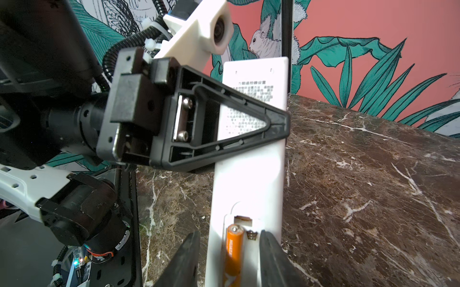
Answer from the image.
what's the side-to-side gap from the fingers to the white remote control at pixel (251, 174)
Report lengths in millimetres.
17 mm right
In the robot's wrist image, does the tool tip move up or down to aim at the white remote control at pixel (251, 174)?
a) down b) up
b) up
